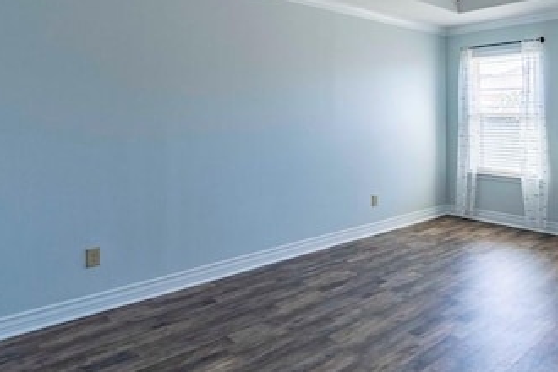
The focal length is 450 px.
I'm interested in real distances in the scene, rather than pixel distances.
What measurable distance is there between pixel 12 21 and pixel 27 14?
94mm

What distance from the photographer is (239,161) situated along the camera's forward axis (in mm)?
4017

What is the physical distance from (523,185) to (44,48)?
4571mm

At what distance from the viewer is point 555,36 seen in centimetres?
434

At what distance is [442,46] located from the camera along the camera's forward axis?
18.2ft

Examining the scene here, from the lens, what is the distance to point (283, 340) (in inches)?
109

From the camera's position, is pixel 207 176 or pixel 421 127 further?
pixel 421 127

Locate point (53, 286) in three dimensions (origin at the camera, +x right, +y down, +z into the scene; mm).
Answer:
(-1407, 651, 3319)

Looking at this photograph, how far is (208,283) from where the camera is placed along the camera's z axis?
3850 millimetres

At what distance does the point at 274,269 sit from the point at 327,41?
7.44ft

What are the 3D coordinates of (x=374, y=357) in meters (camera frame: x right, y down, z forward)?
(0.55, 0.95, 2.46)

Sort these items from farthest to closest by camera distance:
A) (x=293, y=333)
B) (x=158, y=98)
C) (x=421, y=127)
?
(x=421, y=127) → (x=158, y=98) → (x=293, y=333)

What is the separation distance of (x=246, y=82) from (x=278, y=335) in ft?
7.11

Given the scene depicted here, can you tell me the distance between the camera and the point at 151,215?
3639 mm

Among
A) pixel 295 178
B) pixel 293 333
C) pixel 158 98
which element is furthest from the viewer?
pixel 295 178

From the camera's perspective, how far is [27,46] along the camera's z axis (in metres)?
3.14

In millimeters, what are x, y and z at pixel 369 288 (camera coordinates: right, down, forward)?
(726, 793, 3442)

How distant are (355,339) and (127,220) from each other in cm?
187

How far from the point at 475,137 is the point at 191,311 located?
392 centimetres

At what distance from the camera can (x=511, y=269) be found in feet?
11.7

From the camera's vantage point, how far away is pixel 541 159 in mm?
4530

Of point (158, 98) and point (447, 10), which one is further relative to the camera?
point (447, 10)

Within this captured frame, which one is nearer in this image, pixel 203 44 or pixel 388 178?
pixel 203 44
